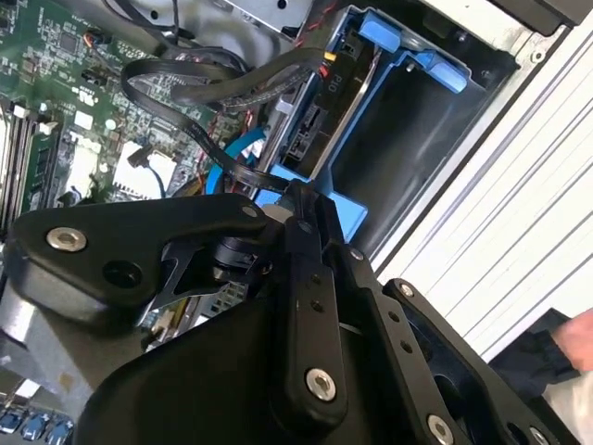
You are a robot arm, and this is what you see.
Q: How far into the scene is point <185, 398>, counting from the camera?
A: Roughly 60 mm.
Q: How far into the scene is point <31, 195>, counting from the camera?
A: Roughly 317 mm.
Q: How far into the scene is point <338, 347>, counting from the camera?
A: Roughly 76 mm.
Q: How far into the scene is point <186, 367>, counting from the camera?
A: Roughly 65 mm.
